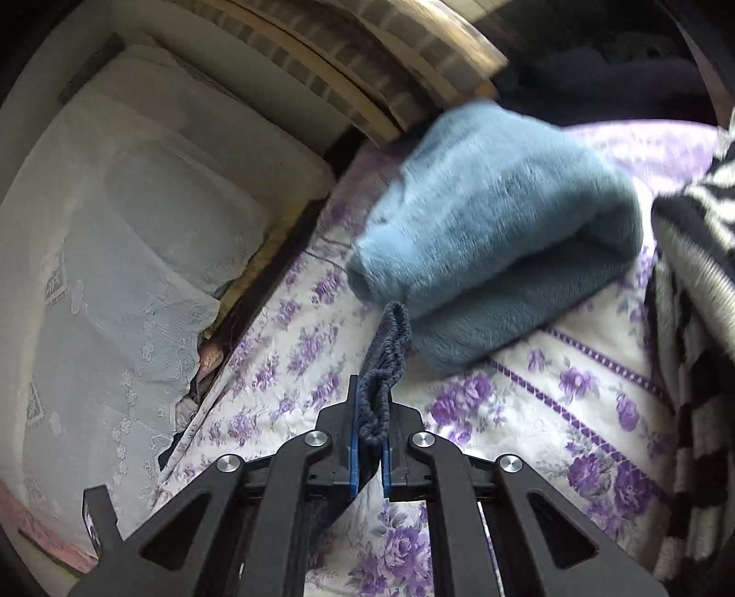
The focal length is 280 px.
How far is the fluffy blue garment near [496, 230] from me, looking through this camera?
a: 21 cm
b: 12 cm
b
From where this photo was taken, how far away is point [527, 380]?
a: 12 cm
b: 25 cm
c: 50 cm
a
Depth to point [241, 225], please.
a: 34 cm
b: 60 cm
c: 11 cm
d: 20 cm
b
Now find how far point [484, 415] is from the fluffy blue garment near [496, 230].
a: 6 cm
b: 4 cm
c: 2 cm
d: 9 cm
d
